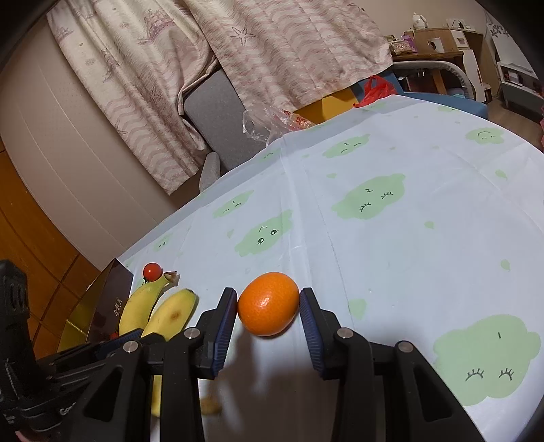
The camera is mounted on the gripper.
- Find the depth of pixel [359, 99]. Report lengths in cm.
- 81.8 cm
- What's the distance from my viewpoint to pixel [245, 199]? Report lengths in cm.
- 29.6 cm
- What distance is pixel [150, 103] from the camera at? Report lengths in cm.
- 76.7 cm
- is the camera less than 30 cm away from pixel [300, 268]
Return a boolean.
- true
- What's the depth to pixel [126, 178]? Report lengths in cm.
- 110.6 cm
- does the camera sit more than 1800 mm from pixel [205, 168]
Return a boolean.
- false
